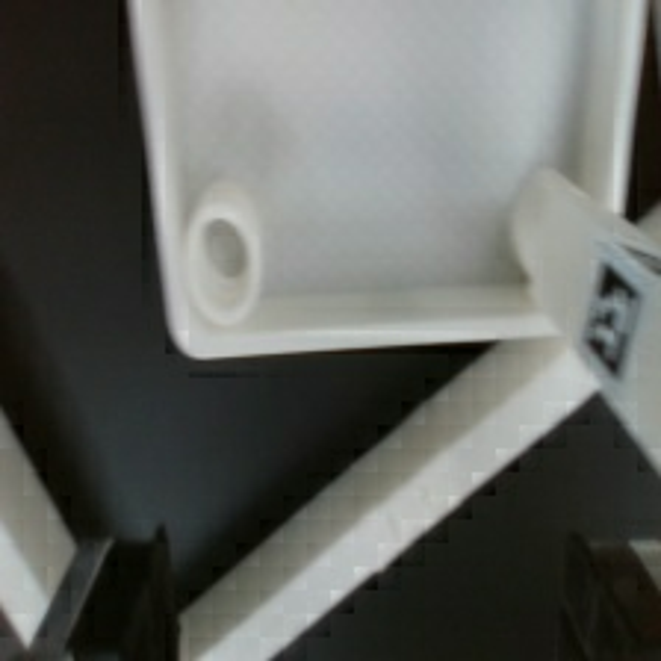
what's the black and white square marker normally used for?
helping a camera identify and track a part

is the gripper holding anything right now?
nothing that can be seen between its fingers

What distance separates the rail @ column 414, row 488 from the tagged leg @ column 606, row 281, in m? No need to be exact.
0.11 meters.

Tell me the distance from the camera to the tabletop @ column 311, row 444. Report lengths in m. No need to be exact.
0.27 meters.

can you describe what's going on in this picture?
a white square panel with a raised rim lies on a dark surface, with an empty round socket in one corner and a white piece with a black and white tag at another. a long white bar runs diagonally below it, and part of another white piece shows at the left edge. dark gripper fingers poke in along the bottom, and the picture is a bit blurry.

